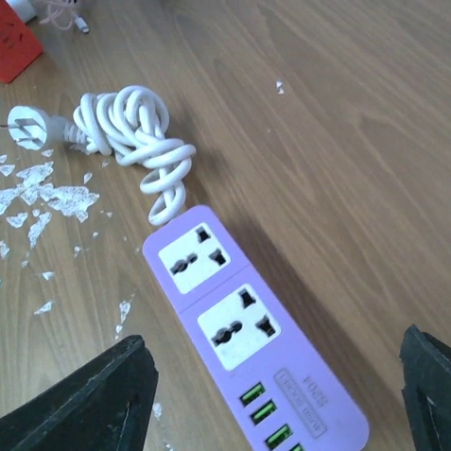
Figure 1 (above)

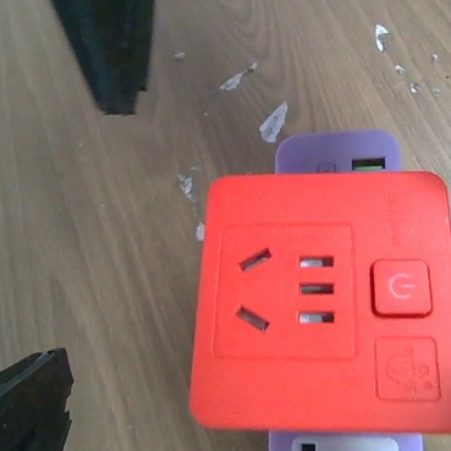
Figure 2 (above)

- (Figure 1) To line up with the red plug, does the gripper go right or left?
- left
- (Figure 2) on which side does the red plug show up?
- right
